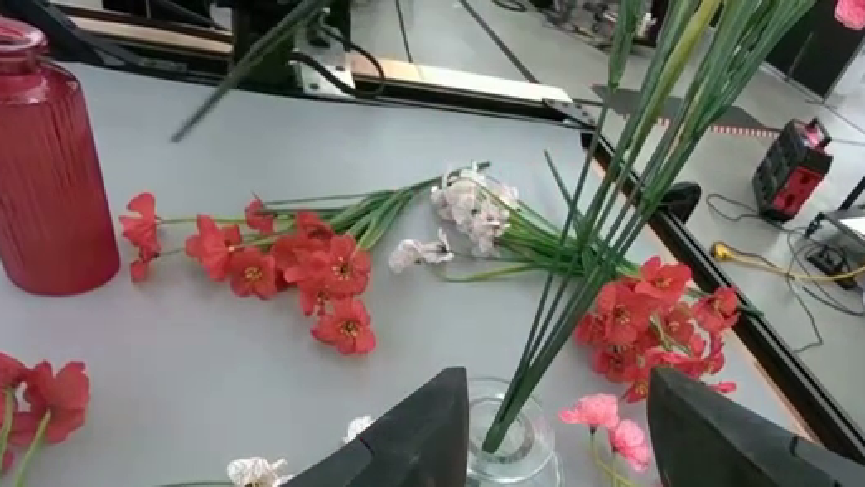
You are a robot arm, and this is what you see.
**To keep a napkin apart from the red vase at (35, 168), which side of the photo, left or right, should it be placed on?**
right

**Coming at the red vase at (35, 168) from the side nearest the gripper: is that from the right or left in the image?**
right

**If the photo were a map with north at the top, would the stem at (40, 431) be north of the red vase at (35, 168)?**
no

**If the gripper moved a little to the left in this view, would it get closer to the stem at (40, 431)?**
yes

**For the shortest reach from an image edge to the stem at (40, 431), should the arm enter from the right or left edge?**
left

